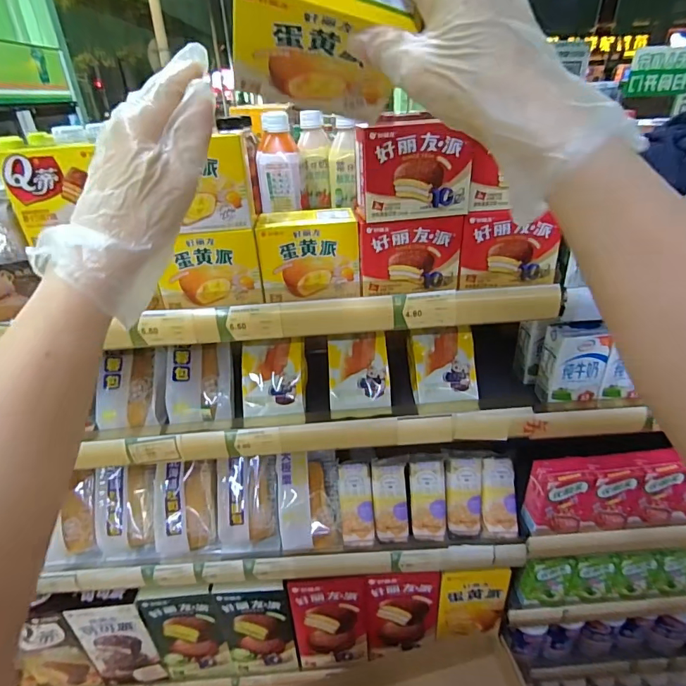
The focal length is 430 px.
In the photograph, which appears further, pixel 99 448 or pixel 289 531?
pixel 289 531

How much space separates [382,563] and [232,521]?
223 mm

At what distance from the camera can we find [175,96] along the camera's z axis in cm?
26.9

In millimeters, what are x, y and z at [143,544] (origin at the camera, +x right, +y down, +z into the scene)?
(-288, 291, 622)

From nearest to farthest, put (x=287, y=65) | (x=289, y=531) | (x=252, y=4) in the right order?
(x=252, y=4), (x=287, y=65), (x=289, y=531)

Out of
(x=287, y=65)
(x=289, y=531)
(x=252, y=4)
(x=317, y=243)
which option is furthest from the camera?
(x=289, y=531)

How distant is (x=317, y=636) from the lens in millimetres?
702

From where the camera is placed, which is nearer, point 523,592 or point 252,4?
point 252,4

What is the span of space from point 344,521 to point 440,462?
161 mm

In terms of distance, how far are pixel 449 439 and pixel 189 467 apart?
376 mm

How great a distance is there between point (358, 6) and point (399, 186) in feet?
0.611

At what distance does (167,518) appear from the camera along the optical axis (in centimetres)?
61.0

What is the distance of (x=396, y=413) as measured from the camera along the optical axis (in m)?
0.577

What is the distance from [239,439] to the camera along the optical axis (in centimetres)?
54.8

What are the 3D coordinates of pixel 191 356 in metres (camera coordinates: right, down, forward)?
(-0.202, 0.018, 0.577)

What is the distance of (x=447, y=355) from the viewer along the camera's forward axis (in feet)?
1.905

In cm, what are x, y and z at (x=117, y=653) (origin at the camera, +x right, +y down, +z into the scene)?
(-36.2, 49.9, 69.2)

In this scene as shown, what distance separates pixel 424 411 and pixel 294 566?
290 mm

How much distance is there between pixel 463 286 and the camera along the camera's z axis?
0.474m

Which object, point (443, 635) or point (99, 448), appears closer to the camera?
point (99, 448)

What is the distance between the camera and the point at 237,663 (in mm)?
733

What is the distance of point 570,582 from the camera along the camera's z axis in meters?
0.669

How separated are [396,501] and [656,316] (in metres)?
0.480
